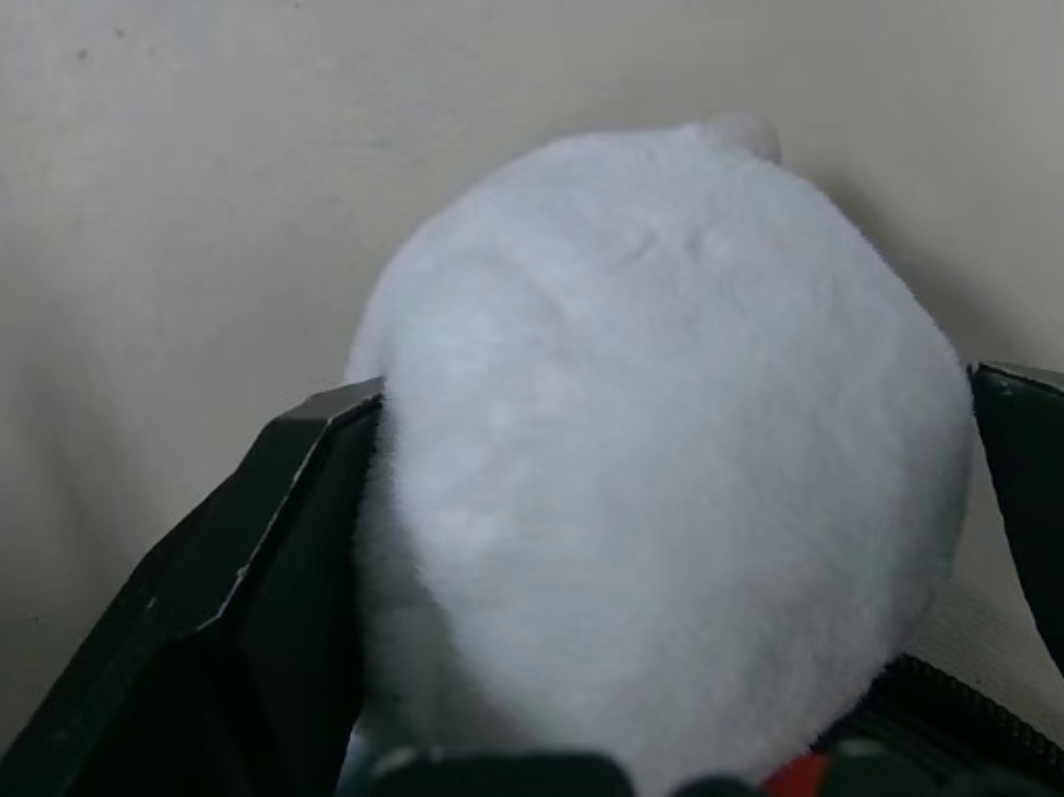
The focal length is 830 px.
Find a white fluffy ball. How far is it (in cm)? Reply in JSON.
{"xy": [664, 453], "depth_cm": 7.2}
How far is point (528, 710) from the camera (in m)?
0.07
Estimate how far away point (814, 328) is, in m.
0.08
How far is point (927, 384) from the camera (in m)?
0.09
